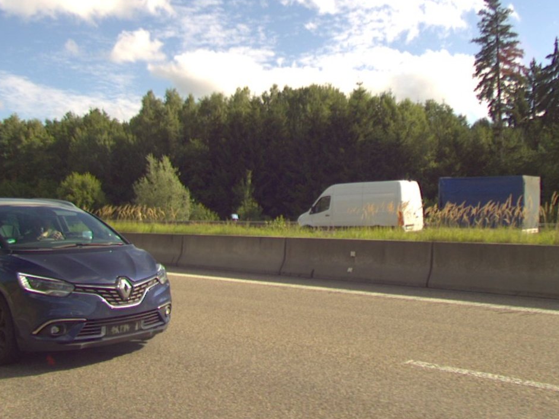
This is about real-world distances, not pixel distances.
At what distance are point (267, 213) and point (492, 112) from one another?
29.5m

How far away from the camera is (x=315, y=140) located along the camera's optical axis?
68870 millimetres

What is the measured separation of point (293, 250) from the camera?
13.0 meters

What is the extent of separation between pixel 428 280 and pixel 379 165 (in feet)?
181

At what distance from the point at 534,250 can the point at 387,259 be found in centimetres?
271

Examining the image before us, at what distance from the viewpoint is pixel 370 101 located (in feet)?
236

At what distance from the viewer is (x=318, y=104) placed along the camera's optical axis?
70.3 meters

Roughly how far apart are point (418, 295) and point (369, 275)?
1.74 meters

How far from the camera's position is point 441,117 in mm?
78408

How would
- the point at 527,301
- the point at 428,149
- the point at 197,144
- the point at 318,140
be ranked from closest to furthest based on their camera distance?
the point at 527,301
the point at 428,149
the point at 318,140
the point at 197,144

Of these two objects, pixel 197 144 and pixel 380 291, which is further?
pixel 197 144

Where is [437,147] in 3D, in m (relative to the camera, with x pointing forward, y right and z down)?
(66.09, 17.60, -6.74)

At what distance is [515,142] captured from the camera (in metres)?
67.4

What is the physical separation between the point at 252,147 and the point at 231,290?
64809 millimetres

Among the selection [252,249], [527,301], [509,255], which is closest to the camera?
[527,301]

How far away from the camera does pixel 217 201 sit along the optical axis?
7509cm

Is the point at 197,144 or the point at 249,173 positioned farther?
the point at 197,144

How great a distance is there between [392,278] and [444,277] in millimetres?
1031

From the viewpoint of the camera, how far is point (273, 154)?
75.4 meters

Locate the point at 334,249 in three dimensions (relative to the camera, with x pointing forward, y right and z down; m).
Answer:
(12.24, 1.14, 0.81)

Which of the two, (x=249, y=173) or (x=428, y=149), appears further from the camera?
(x=249, y=173)

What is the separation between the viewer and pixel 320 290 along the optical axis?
10680 millimetres

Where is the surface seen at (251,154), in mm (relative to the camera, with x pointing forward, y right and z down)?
(73883, -3427, -6724)
